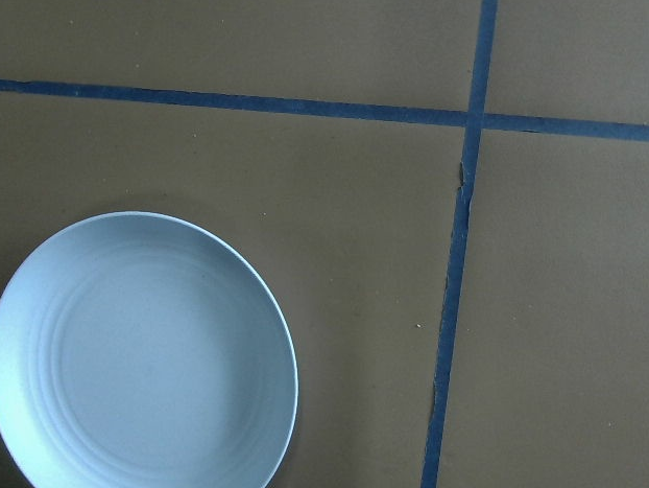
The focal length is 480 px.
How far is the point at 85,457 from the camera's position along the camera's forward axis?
354mm

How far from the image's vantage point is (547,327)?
31.6 cm

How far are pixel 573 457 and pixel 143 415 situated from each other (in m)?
0.298

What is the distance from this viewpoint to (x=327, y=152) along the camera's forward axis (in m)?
0.332

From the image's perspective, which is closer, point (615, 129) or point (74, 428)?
point (615, 129)

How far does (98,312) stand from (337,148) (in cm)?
20.9

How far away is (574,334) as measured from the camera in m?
0.314

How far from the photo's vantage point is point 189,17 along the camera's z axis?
34.2cm

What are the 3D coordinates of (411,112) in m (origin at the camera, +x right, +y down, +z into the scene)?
(0.058, -0.088, 0.323)

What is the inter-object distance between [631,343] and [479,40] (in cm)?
22.0

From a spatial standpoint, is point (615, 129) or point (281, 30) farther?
point (281, 30)

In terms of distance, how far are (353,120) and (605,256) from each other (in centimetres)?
18.7

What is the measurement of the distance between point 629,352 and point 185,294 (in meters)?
0.300

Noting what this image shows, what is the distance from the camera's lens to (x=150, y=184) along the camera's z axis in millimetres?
351

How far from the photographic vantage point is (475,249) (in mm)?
321

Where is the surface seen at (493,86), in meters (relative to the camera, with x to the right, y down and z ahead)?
(0.110, -0.103, 0.315)

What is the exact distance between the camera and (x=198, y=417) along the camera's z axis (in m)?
0.346

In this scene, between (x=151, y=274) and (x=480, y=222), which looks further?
(x=151, y=274)

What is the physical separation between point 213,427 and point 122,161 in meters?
0.203

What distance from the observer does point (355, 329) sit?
13.15 inches

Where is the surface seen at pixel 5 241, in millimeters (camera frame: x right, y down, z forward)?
(-244, -2, 369)
